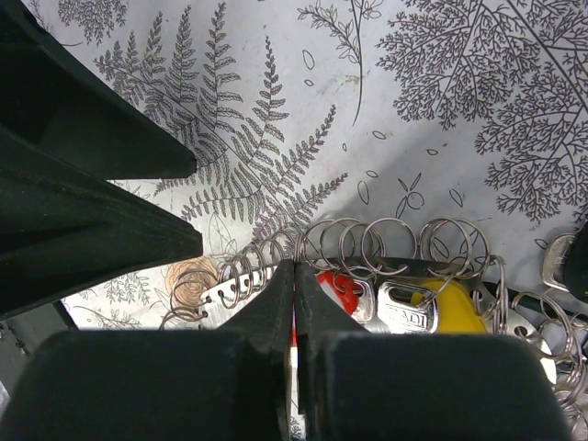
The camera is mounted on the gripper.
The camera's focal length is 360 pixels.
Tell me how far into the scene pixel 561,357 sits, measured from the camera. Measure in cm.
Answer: 12.8
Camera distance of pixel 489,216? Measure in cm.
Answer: 13.1
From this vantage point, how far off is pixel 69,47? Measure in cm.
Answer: 20.4
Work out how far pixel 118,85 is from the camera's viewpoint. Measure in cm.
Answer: 19.4
